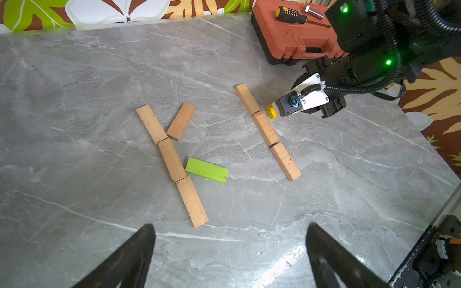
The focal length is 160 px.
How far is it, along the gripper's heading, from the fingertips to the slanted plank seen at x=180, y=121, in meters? 0.235 m.
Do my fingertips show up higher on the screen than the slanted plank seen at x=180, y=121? No.
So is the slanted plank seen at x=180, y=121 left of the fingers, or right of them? Left.
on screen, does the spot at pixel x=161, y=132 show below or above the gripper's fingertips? Above.
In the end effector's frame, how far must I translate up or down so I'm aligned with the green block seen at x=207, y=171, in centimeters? 8.7 cm down.
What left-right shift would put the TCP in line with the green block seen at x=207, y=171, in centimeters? 4.0 cm to the left.
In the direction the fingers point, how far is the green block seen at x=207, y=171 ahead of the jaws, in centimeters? 17.6 cm.
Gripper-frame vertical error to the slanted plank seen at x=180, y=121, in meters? 0.021 m down.
